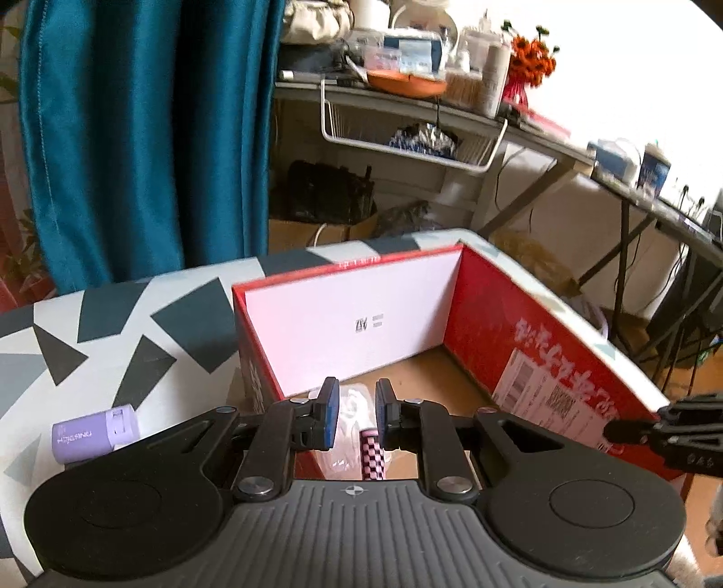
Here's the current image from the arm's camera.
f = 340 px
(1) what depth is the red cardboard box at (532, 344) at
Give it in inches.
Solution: 10.2 inches
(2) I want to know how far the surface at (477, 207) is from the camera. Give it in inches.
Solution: 44.5 inches
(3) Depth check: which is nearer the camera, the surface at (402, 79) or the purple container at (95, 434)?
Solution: the purple container at (95, 434)
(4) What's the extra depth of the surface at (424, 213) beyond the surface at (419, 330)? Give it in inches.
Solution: 33.4 inches
